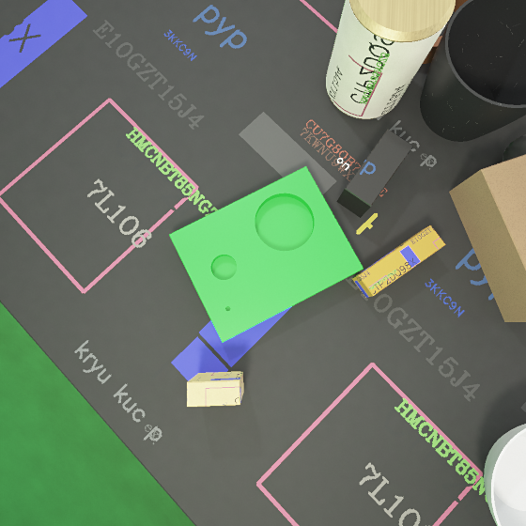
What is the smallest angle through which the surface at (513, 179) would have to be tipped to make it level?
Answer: about 0 deg
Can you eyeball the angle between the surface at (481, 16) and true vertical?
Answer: about 7 deg
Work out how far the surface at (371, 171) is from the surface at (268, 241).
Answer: about 10.5cm
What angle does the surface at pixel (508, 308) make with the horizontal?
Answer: about 90 deg
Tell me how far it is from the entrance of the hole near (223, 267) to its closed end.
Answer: about 0.8cm
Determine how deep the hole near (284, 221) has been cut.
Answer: about 1.0cm
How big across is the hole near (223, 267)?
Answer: about 2.2cm
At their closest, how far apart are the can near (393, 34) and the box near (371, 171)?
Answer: about 2.7cm
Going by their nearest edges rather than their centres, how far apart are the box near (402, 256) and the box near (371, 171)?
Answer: about 4.1cm
